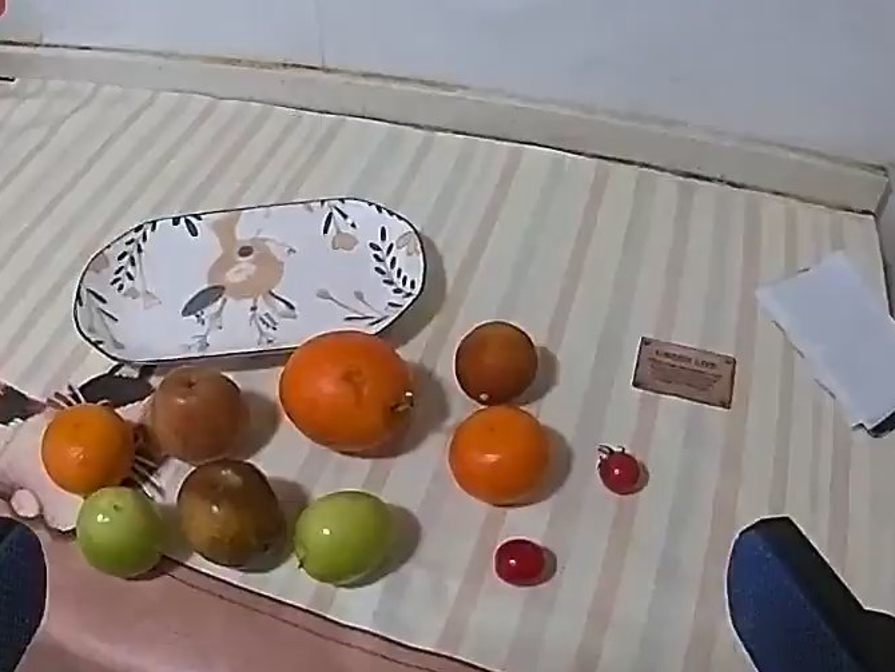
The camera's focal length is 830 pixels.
**Question:** If the smaller orange at column 91, row 444 were pushed sideways toward the image's middle, would it go right or left?
**Answer:** Right

**Question:** If someone meant to list the brown tag at column 684, row 372 and the smaller orange at column 91, row 444 from right to left but mistakenly went left to right, which would they name first, the smaller orange at column 91, row 444 or the brown tag at column 684, row 372?
**Answer:** The smaller orange

